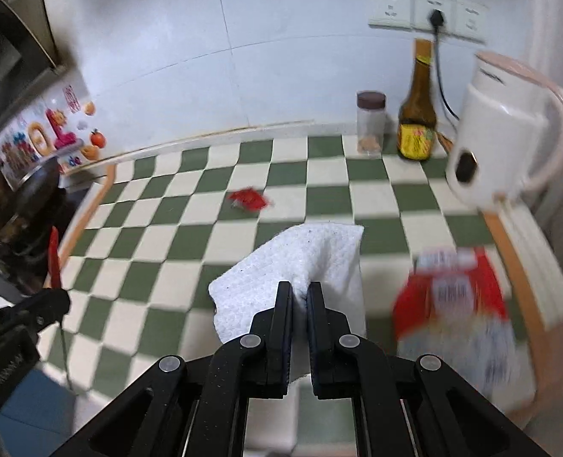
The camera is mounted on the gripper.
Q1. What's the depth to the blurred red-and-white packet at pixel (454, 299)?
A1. About 0.268 m.

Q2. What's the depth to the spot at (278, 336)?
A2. About 0.078 m.

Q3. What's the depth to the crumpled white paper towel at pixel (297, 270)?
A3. About 0.120 m.

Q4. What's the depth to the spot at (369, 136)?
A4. About 0.465 m.

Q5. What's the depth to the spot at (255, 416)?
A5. About 0.226 m.

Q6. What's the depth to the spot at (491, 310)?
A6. About 0.243 m.

